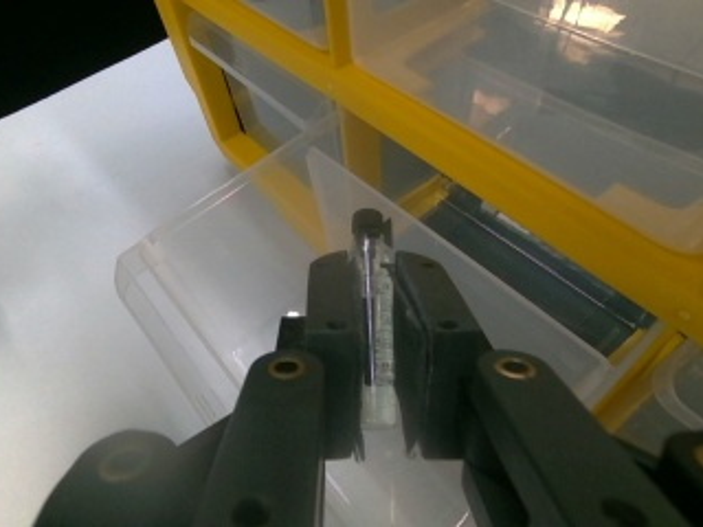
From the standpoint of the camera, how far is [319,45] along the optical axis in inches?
6.53

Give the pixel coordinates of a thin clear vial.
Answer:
(370,330)

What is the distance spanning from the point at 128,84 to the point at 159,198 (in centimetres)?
15.0

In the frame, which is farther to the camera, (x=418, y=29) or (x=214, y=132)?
(x=214, y=132)

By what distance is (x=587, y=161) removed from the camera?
111 mm

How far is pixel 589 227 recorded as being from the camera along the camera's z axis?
113 mm

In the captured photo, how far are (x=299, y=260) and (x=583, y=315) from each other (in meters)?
0.14

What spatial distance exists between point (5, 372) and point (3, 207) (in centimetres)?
13.5

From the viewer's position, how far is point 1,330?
255 mm

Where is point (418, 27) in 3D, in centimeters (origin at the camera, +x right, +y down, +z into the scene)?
(1.9, -6.6, 13.4)

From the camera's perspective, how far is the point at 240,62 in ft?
0.69

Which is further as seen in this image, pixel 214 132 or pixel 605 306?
pixel 214 132

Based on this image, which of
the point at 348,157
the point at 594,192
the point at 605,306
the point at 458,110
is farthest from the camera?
the point at 605,306

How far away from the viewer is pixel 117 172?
324 mm

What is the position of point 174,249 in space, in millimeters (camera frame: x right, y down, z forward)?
(-56, -5, 149)

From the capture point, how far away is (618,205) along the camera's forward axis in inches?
4.33

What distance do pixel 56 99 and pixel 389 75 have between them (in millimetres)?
364

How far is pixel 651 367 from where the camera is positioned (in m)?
0.13
